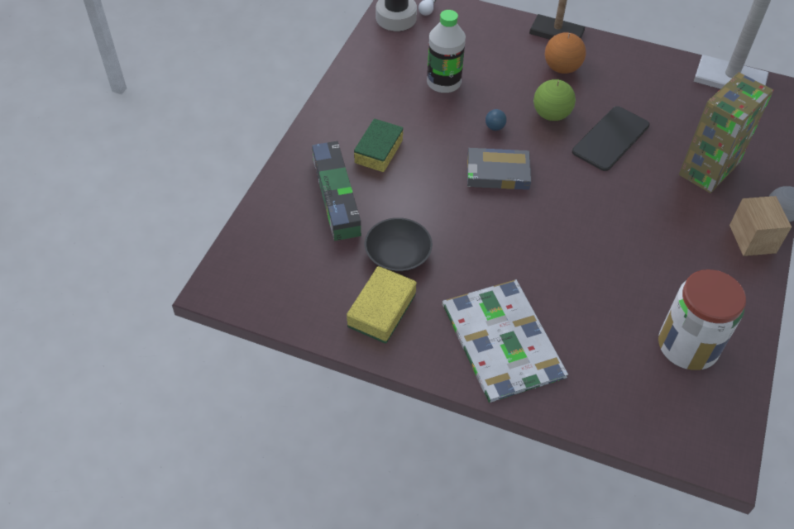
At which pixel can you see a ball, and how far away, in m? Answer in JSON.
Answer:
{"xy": [495, 120], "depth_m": 1.542}

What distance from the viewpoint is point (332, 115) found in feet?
5.210

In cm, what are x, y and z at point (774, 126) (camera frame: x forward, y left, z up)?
(158.9, -67.6, 24.7)

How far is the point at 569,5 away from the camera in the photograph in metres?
3.208

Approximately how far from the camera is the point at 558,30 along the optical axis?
1.721 metres

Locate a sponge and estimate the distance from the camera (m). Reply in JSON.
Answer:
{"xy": [381, 304], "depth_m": 1.298}

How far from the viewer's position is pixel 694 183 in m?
1.499

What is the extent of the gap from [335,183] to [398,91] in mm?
289

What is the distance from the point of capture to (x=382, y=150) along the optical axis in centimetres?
149.3

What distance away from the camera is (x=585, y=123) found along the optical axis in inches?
62.44

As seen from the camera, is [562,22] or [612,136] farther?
[562,22]

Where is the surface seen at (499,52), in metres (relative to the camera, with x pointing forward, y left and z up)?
(1.701, -0.196, 0.407)

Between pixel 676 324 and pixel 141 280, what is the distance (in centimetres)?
161.9

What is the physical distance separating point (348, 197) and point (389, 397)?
0.922m

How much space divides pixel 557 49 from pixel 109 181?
1.553m

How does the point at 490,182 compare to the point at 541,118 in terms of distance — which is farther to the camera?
the point at 541,118

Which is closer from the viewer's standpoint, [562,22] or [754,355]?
[754,355]

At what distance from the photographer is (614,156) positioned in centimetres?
152.6

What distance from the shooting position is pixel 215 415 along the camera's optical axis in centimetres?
218.6
